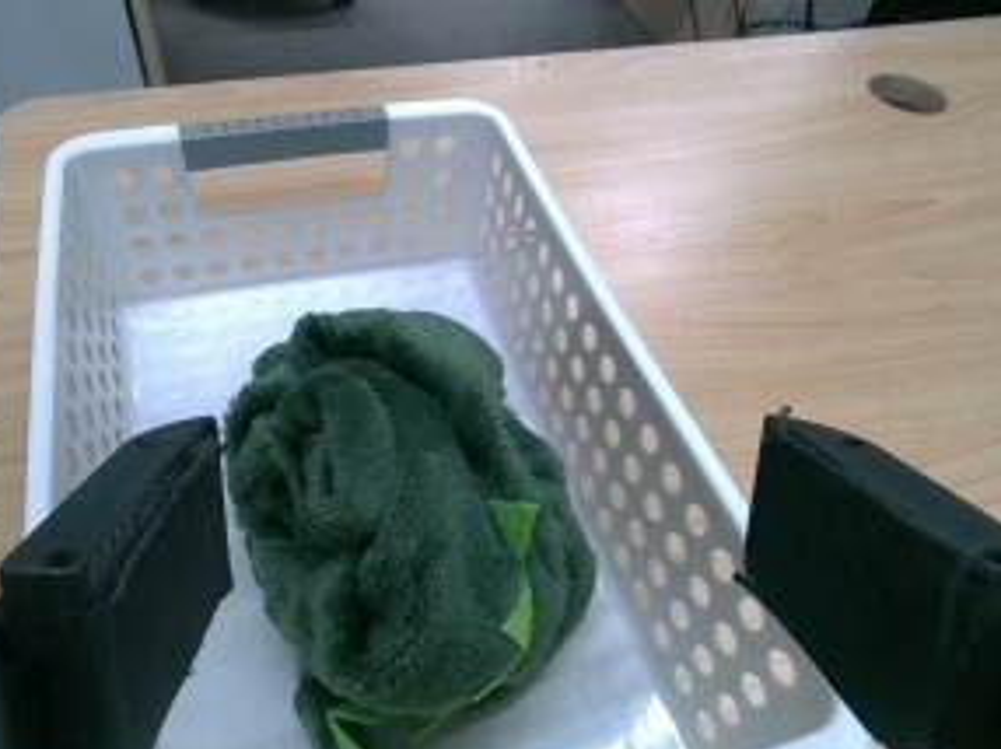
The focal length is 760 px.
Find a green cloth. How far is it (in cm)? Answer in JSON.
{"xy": [421, 558], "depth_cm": 15.9}
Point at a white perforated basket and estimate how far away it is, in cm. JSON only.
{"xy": [680, 729], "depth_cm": 22.6}
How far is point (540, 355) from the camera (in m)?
0.286
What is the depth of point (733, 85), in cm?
47.5
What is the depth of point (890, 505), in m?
0.076
